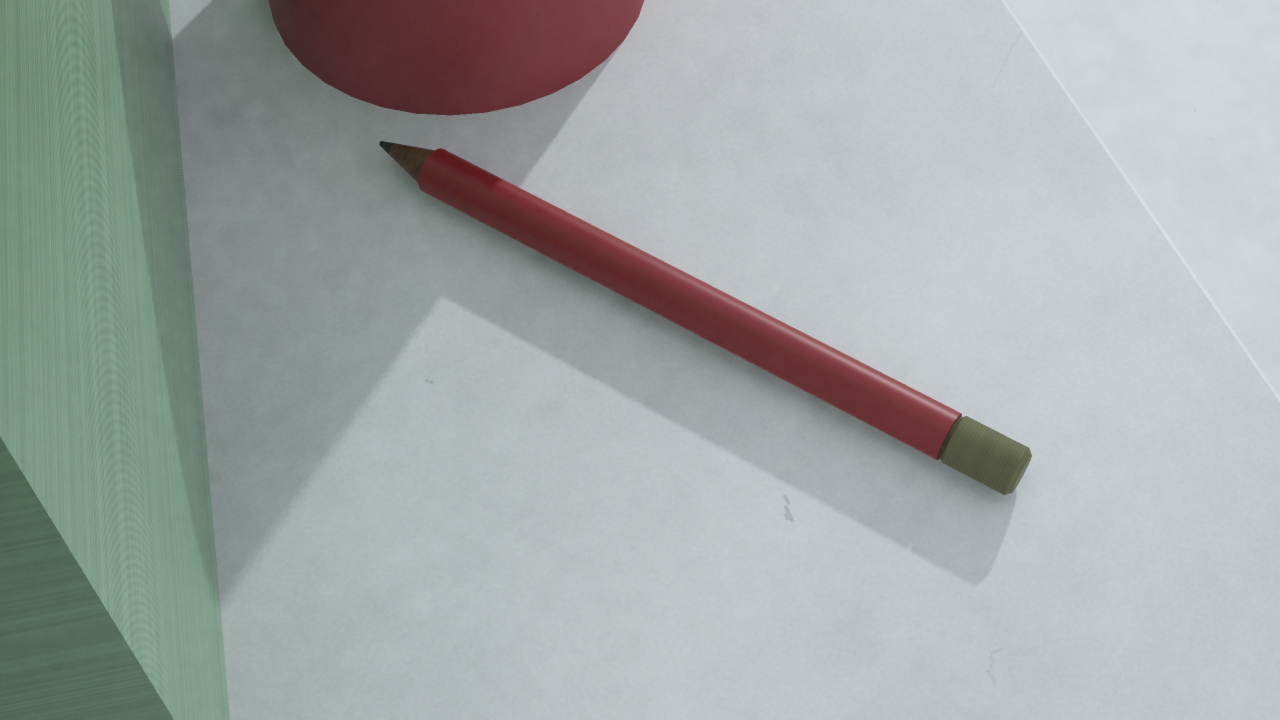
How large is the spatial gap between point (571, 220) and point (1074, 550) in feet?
0.37

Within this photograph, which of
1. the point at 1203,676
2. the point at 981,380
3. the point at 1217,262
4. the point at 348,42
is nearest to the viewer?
the point at 1203,676

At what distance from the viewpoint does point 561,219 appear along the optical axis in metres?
0.33

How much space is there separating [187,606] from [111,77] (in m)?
0.09

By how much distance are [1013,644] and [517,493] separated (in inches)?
3.58

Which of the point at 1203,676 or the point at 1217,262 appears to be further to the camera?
the point at 1217,262

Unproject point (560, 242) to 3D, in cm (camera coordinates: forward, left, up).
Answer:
(32.4, 1.5, 2.3)

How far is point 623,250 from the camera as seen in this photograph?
0.32m

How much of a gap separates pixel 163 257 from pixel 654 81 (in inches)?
4.54

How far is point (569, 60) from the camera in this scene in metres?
0.35

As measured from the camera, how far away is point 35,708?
219mm

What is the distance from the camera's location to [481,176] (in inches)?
13.04

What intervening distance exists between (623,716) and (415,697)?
35 millimetres

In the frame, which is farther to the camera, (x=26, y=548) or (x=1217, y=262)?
(x=1217, y=262)

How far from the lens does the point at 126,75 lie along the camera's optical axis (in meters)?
0.29

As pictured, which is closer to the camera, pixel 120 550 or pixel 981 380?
pixel 120 550

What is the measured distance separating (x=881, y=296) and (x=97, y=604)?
0.17 m

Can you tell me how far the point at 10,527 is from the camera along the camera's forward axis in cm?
18.2

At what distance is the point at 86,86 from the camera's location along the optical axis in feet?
0.83

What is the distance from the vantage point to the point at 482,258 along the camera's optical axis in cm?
33.2

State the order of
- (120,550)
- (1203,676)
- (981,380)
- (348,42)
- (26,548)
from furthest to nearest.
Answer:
(348,42) > (981,380) > (1203,676) > (120,550) > (26,548)

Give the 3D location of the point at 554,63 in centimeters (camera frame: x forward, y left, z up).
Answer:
(35.0, 1.8, 6.2)

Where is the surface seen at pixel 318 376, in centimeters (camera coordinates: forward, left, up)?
(31.6, 6.1, -0.3)
